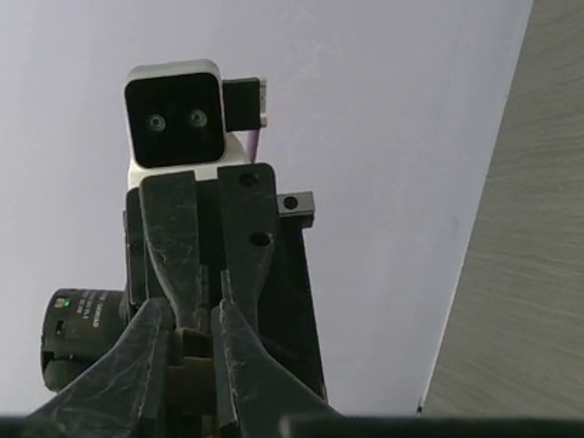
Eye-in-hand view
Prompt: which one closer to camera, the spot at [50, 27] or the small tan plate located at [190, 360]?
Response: It looks like the small tan plate located at [190, 360] is nearer.

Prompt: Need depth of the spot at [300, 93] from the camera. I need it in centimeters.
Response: I'd estimate 80.6 cm.

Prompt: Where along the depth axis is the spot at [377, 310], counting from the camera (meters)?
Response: Close to 0.830 m.

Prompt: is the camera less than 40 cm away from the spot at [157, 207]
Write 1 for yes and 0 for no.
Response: 1

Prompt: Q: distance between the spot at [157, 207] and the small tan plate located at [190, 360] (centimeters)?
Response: Looks like 9.3 cm.

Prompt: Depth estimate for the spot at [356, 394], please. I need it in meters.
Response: Approximately 0.826 m.

